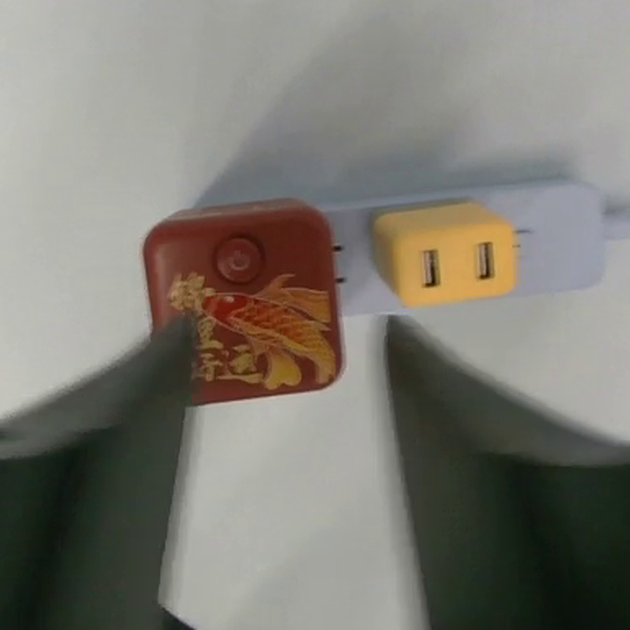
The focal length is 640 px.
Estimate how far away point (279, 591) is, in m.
0.31
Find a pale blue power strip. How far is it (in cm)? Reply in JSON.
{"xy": [552, 234], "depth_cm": 25.0}
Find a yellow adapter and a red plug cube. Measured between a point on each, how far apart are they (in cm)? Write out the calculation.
Yellow adapter: pixel (442, 252), depth ≈ 20.2 cm
Red plug cube: pixel (243, 298), depth ≈ 18.7 cm
Offset across the image ≈ 6.3 cm
Depth offset = 20.2 - 18.7 = 1.5 cm
Total distance = sqrt(offset across the image^2 + depth offset^2) = sqrt(6.3^2 + 1.5^2) = 6.5 cm
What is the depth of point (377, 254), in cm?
23.0
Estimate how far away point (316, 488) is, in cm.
29.6
